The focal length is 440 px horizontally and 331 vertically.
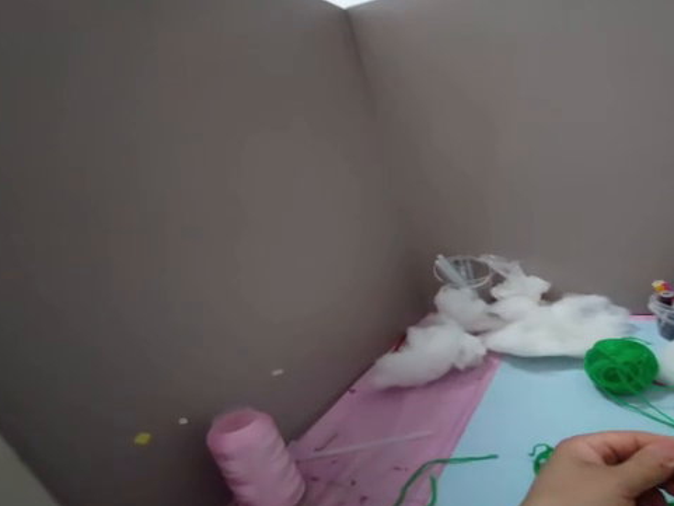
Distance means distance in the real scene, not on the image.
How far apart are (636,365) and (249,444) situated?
35.7 centimetres

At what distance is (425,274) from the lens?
25.84 inches

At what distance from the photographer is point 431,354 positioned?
49.5cm

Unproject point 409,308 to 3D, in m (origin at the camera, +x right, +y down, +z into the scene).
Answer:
(0.113, 0.114, 0.666)

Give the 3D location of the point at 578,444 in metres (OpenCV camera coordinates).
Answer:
(0.147, 0.159, 0.238)

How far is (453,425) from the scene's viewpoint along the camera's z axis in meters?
0.422

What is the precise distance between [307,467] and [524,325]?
1.053 ft

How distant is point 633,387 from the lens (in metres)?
0.363

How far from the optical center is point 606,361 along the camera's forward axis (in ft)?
1.259

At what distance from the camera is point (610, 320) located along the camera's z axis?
0.506m

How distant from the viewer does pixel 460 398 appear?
46.6 centimetres

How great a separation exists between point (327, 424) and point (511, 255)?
384mm

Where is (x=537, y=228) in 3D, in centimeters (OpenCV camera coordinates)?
(28.7, -4.9, 58.7)

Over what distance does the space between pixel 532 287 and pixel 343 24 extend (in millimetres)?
536

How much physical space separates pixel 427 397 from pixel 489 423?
89mm

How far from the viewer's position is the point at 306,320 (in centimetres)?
70.1

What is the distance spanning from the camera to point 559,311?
20.54 inches
